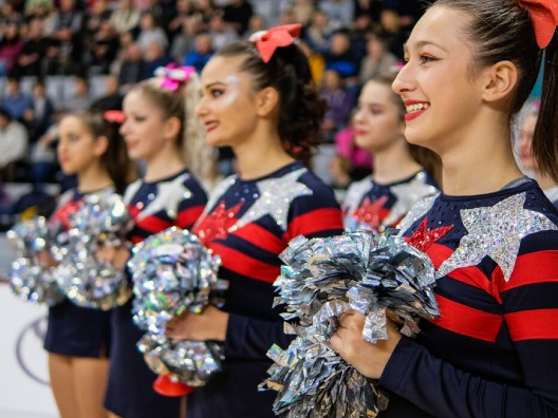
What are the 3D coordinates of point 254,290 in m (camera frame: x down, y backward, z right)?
(0.19, -1.82, -0.06)

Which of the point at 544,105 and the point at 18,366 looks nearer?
the point at 544,105

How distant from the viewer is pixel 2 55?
983 cm

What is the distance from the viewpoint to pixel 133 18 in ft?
30.7

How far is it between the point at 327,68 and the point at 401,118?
14.7 feet

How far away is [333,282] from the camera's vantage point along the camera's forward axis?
1085 millimetres

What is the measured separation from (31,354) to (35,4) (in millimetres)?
7352

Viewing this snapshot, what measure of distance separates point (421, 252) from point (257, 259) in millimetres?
765

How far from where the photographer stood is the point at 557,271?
1.06 m

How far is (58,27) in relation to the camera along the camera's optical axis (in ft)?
32.6

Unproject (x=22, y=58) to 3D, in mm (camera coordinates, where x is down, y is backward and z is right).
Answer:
(-1828, -9515, -3112)

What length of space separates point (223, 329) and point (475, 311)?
0.78 meters

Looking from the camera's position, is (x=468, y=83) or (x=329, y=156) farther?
(x=329, y=156)

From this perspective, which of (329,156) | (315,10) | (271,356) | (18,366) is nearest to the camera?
(271,356)

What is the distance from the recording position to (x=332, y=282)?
109 cm

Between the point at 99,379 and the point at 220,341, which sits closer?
the point at 220,341

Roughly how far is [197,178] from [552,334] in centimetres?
185

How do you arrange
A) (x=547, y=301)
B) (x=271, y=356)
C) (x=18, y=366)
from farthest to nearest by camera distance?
(x=18, y=366) > (x=271, y=356) > (x=547, y=301)

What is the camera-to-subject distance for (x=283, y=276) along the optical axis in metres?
1.16

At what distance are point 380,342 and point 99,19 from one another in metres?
9.17

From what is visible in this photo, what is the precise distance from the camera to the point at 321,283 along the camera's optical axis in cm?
109

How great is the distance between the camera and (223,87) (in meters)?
1.99

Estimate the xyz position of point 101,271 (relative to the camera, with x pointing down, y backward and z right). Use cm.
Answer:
(19, -237, -53)
